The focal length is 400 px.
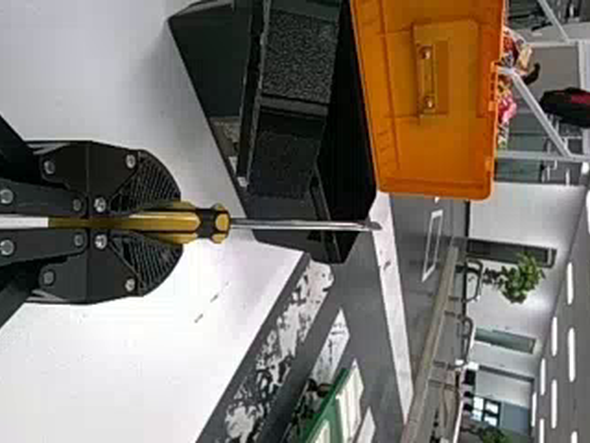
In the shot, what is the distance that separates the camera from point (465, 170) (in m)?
0.624

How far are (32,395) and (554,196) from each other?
11009 millimetres

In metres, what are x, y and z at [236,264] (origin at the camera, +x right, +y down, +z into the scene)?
(-0.085, 0.064, 0.597)

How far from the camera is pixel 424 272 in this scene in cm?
631.1

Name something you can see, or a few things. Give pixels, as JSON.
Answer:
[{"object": "screwdriver", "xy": [161, 224]}]

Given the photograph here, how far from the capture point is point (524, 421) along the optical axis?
1146.6cm

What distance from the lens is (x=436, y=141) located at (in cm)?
61.8

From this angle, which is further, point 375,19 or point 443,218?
point 443,218

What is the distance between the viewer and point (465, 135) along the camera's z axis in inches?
23.18

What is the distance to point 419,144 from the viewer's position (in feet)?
2.090

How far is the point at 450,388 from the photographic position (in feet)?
23.656

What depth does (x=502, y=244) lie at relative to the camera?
1044.4cm

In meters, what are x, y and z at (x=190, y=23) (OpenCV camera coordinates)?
(-0.109, -0.207, 0.418)

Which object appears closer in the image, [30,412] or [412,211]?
[30,412]

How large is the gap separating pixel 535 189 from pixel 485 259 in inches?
86.80

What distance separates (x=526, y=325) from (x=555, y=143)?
11.962 meters

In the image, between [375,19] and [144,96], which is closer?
[144,96]

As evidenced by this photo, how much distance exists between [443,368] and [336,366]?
495.7cm
